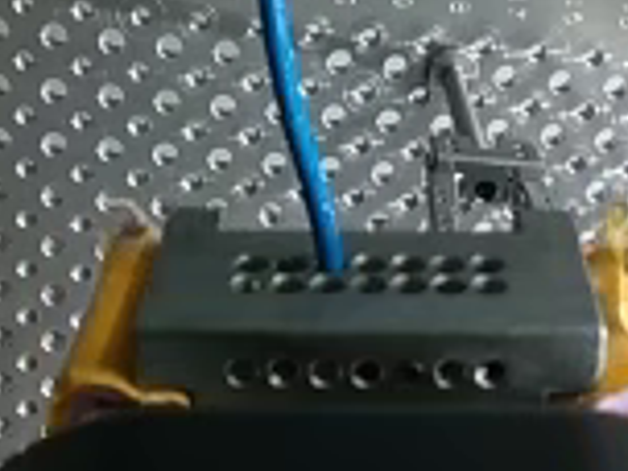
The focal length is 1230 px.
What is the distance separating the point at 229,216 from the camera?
46.1cm

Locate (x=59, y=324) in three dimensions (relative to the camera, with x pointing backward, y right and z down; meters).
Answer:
(-0.480, -0.097, 0.034)

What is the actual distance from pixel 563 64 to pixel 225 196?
13.2cm

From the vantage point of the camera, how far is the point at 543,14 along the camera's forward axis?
429mm

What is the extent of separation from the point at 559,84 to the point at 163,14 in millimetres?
143

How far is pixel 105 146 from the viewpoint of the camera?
17.77 inches

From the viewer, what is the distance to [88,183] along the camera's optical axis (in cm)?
45.7

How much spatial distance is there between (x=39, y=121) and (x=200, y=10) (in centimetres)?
7.2

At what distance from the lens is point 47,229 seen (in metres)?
0.464

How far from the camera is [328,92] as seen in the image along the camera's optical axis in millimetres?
442

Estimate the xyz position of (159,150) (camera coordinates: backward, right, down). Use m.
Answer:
(-0.453, -0.057, -0.031)

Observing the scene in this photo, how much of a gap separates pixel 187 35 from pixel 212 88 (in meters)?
0.021

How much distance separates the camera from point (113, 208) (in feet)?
1.512

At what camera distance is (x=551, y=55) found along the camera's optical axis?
43.5 cm

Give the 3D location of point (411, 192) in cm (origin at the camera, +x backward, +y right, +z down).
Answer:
(-45.7, 3.6, -1.6)

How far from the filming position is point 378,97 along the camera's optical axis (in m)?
0.442
